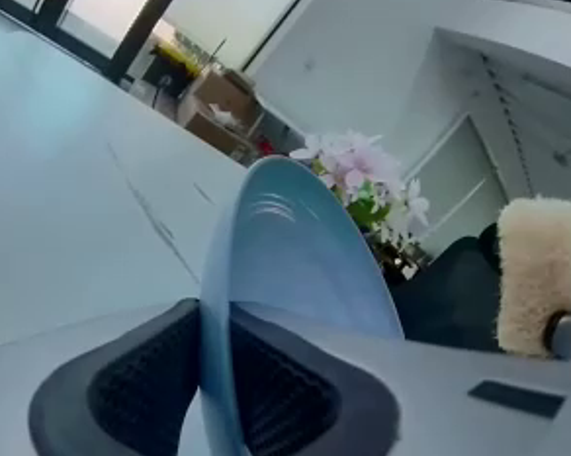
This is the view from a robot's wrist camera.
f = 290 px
Compute the norm of the vector from the point at [212, 98] to the point at [282, 134]. Answer in meters.
Around 0.65m, point to point.

Compute the norm of the vector from the point at [276, 100] to the point at [24, 319]. Answer in meters.
Around 2.60m, point to point.

Compute the norm of the vector from the point at [71, 0] to the point at [329, 87]. Answer in meters.
Around 2.41m, point to point.

Find the depth of the point at [24, 319]. Answer in meters.
Depth: 0.12m.

Range to the point at [282, 134], in meters?
Estimated at 2.31m.

Work out how far the point at [71, 0] is from the camera's viewpoint. Answer in meters.
Roughly 1.49m.

the depth at the point at [43, 77], in meters?
Depth: 0.24m.

Give the depth of the point at [329, 87] relative to the camera. Answer in meters.
I'd say 2.52m.

